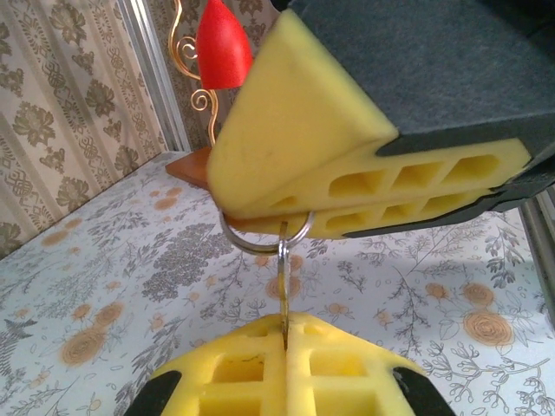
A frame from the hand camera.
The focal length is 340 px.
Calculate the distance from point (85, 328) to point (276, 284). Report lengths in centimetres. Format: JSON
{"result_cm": 21.7}
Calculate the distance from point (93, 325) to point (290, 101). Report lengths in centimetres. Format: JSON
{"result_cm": 40.7}
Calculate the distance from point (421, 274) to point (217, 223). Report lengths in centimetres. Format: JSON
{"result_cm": 29.5}
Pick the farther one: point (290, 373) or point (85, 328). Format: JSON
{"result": "point (85, 328)"}
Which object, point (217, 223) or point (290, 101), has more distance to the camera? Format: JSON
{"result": "point (217, 223)"}
